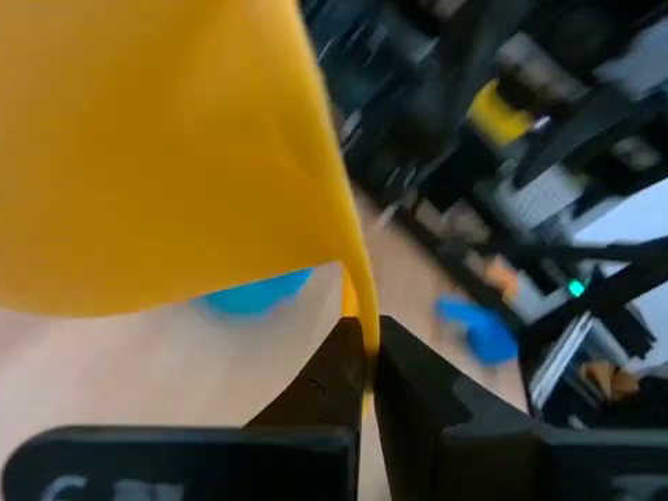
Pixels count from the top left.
Looking at this photo, would you say point (x=0, y=416) is nearer to the camera than point (x=267, y=297)? Format: JSON
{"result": true}
For this image, determine the depth of point (x=551, y=201). I need it in mm. Format: JSON
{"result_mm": 985}
which one closer to camera, point (x=291, y=288) or point (x=16, y=436)? Format: JSON
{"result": "point (x=16, y=436)"}
Judge whether point (x=365, y=450) lies more than 700 mm away from the camera. Format: JSON
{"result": false}
Depth to point (x=522, y=61), please. I need it in mm. Format: JSON
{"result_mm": 274}
